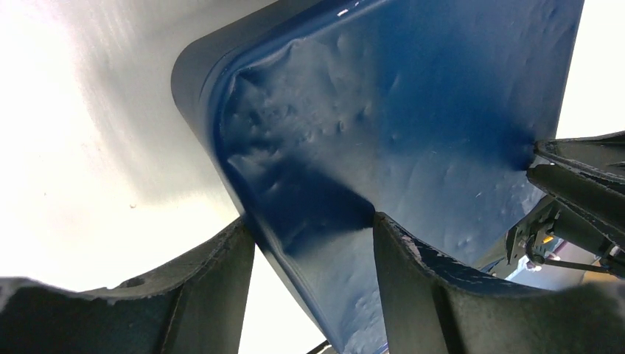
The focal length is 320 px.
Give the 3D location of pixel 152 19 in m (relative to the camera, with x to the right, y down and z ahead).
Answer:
(-0.065, -0.063, 0.124)

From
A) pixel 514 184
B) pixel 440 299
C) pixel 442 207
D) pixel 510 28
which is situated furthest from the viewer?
pixel 514 184

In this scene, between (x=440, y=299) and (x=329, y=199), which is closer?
(x=440, y=299)

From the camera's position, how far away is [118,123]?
13.2cm

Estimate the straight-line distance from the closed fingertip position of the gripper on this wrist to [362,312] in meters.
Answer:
0.059

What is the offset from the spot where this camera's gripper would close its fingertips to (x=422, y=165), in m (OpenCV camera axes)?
(0.051, -0.024, 0.001)

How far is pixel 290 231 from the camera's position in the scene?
12.1cm

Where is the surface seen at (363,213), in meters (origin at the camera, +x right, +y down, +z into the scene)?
(0.020, 0.016, 0.140)

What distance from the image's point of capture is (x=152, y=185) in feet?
0.488

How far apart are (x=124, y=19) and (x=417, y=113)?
12.2cm

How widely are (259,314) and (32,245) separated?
0.134 metres

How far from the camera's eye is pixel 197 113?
0.099m

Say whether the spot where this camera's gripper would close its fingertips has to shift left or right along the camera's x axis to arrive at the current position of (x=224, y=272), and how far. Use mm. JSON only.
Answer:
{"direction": "left", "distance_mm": 26}

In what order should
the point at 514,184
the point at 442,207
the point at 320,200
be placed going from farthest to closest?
the point at 514,184 > the point at 442,207 > the point at 320,200

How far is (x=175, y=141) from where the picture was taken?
146mm

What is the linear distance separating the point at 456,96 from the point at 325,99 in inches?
2.76

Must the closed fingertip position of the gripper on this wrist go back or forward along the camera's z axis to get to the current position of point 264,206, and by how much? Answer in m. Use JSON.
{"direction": "back", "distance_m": 0.038}

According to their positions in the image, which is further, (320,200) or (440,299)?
(320,200)

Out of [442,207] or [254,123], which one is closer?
[254,123]

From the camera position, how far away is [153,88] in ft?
0.439

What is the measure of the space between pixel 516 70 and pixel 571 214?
0.327m

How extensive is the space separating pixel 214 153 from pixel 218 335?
0.174ft

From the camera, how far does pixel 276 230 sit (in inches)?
4.65

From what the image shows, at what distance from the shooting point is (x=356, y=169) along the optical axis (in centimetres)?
12.8

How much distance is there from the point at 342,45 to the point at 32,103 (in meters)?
0.115

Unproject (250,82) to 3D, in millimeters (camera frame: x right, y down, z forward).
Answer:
(-20, -28, 93)

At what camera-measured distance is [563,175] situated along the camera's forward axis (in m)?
0.186
